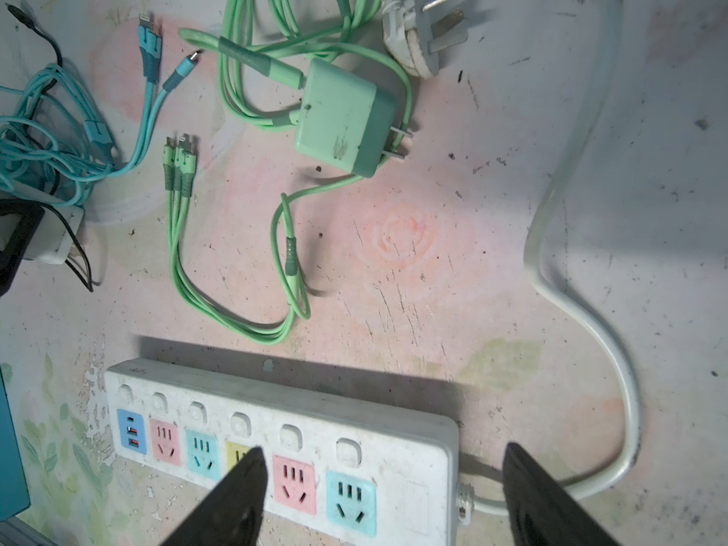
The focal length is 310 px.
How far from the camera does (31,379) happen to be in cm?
39.9

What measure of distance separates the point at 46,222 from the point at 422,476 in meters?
0.376

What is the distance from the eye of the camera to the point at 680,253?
13.5 cm

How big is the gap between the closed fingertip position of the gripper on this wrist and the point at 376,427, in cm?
8.8

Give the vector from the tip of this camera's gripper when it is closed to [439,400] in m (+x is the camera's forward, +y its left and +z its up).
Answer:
(0.096, -0.043, -0.020)

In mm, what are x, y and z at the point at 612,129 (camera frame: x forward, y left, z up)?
(142, -118, 63)

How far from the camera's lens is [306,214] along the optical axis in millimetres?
215

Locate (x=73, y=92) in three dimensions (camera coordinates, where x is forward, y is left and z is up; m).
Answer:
(0.294, 0.256, 0.149)

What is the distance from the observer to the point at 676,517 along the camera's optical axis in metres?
0.143

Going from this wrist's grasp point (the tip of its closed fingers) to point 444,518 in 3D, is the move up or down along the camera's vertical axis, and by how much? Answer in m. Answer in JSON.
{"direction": "down", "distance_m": 0.072}

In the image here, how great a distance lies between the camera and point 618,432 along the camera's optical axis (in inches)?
5.93

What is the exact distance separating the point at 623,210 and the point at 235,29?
256 millimetres

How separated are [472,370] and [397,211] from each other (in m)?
0.100

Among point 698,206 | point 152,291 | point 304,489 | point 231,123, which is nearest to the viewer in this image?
point 698,206

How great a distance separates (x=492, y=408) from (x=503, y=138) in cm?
14.2

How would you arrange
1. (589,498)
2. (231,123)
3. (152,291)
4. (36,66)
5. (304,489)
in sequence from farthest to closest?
(36,66), (152,291), (231,123), (304,489), (589,498)

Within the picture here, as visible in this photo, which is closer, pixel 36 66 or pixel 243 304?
pixel 243 304

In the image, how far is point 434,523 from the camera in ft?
0.535

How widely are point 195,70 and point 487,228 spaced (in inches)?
9.41

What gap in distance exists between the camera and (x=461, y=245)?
17.5 cm

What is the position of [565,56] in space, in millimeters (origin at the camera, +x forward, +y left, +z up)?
(148, -97, 98)

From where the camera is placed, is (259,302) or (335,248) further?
(259,302)

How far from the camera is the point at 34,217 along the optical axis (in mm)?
275

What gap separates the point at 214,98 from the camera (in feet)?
0.782

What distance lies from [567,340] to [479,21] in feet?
0.533

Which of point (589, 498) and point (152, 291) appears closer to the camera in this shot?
point (589, 498)

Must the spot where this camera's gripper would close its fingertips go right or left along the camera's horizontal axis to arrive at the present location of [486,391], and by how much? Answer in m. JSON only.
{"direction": "right", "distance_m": 0.069}
